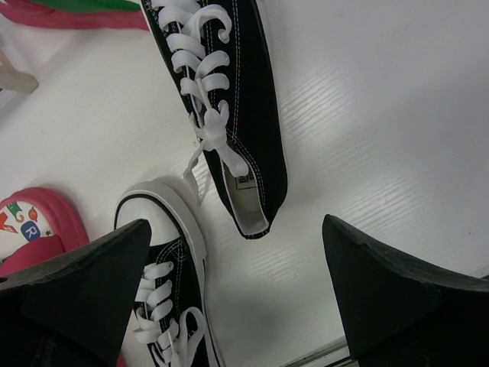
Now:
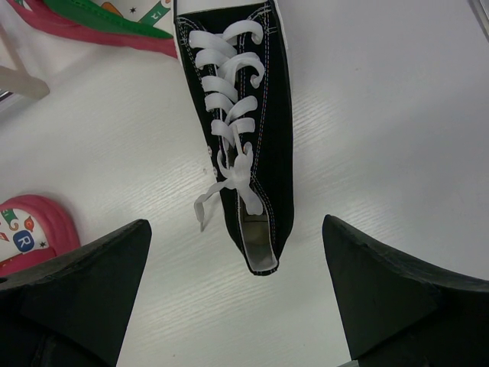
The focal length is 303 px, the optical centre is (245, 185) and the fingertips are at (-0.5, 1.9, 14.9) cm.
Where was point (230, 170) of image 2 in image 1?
[203, 129]
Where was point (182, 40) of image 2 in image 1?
[146, 5]
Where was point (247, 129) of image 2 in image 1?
[220, 86]
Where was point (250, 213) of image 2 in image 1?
[235, 175]
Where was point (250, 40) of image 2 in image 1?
out of view
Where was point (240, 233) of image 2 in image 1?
[228, 197]
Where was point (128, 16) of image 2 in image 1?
out of view
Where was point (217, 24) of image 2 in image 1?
out of view
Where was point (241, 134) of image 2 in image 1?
[213, 91]
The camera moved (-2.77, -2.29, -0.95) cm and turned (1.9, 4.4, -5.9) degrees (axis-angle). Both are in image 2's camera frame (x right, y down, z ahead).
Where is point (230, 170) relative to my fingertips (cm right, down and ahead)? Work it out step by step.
Match in image 1: (203, 129)
Lens distortion: small
With the camera's turn undone = (203, 129) rotated by (-1.9, -4.4, 5.9) degrees = (185, 133)
Shift in x = 185 - 230 = -45 px
Pixels from centre = 185 - 245 = -60 px
Depth = (focal length * move right - pixels from centre * move ahead) / shift = (303 * (-2.77) - (-60) * (-0.95)) / (-45) = (-839.31 - 57) / (-45) = -896.31 / (-45) = 19.9 cm
Right of the camera = (x - centre x) * depth / focal length = (230 - 245) * 19.9 / 303 = -1.0 cm
Down from the camera = (y - centre y) * depth / focal length = (170 - 185) * 19.9 / 303 = -1.0 cm
From the fingertips = (right, down, depth) - fingertips = (-1.0, -1.0, 19.9) - (-0.5, 1.9, 14.9) = (-0.5, -2.9, 5.0) cm
Would the fingertips close on that exact spot? no
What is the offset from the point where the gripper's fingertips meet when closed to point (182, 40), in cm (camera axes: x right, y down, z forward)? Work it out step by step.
Match in image 1: (146, 5)
Lens distortion: small
With the camera's turn undone = (146, 5) rotated by (-1.9, -4.4, 5.9) degrees = (141, 4)
Shift in x = 141 - 182 = -41 px
Pixels from centre = 141 - 245 = -104 px
Depth = (focal length * move right - pixels from centre * move ahead) / shift = (303 * (-2.77) - (-104) * (-0.95)) / (-41) = (-839.31 - 98.8) / (-41) = -938.11 / (-41) = 22.9 cm
Right of the camera = (x - centre x) * depth / focal length = (182 - 245) * 22.9 / 303 = -4.8 cm
Down from the camera = (y - centre y) * depth / focal length = (40 - 185) * 22.9 / 303 = -11.0 cm
From the fingertips = (right, down, depth) - fingertips = (-4.8, -11.0, 22.9) - (-0.5, 1.9, 14.9) = (-4.3, -12.9, 8.0) cm
Would the fingertips close on that exact spot? no
